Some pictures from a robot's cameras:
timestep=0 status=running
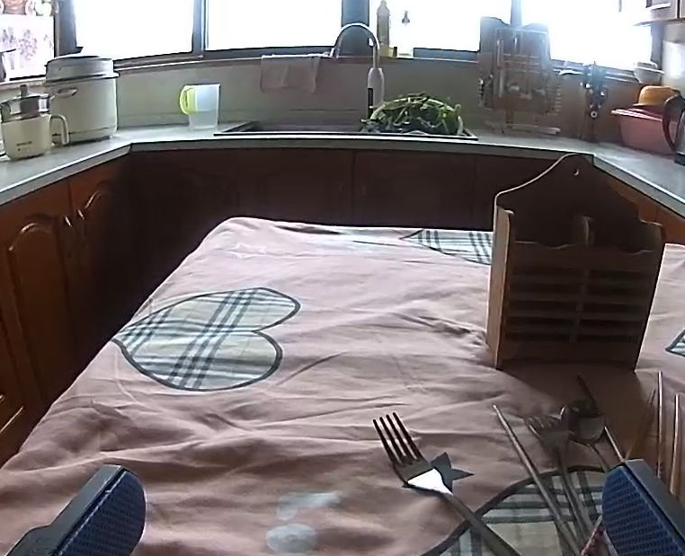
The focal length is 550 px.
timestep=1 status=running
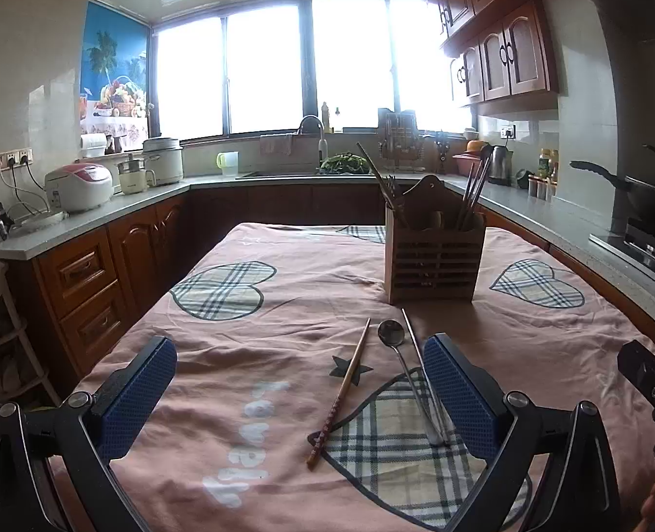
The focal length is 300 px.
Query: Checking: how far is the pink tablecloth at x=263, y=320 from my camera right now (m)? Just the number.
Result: 0.39
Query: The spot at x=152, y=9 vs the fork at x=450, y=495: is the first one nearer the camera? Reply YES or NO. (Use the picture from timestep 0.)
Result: NO.
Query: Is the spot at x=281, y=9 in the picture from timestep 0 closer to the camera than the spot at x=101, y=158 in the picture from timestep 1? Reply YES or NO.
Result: NO.
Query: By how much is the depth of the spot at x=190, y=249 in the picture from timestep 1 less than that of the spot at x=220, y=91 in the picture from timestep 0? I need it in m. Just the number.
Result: 0.46
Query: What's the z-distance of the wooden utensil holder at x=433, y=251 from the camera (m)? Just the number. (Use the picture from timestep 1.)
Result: 0.41
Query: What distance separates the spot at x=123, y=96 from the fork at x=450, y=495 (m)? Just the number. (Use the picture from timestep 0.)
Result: 2.26
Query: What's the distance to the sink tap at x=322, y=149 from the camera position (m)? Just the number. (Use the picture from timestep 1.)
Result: 1.84
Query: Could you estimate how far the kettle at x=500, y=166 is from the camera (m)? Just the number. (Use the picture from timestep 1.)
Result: 1.42
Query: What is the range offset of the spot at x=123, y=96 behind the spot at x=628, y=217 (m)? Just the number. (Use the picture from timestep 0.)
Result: 1.66
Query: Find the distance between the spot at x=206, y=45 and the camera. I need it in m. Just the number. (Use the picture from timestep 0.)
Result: 2.21
